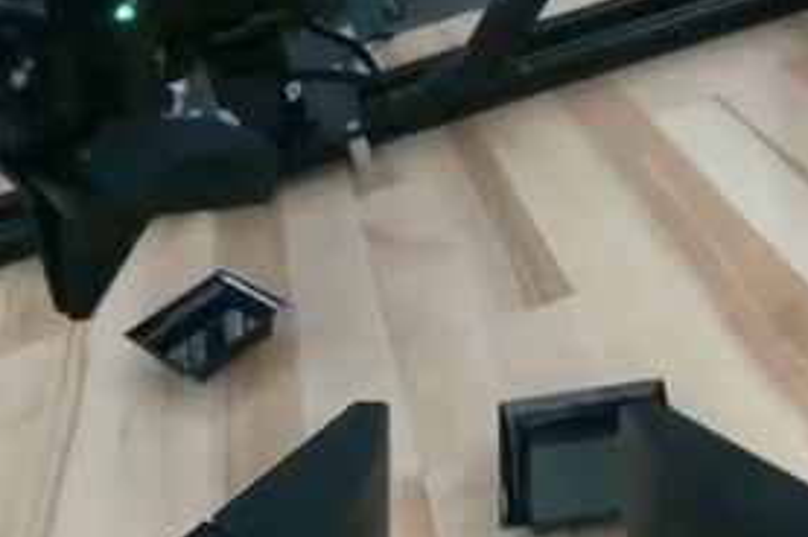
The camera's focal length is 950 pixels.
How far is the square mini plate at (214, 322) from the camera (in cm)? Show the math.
Physical size ≈ 6.0 cm
Edge pixels: (161, 360), (261, 289)
Size in the image = √((261 - 161)² + (360 - 289)²) = 123 px
Depth = focal length · physical size / size in the image = 950 · 6.0 / 123 = 46.3 cm
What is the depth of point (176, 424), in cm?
43.3
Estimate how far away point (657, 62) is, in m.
0.606
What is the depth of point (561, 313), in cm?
42.6
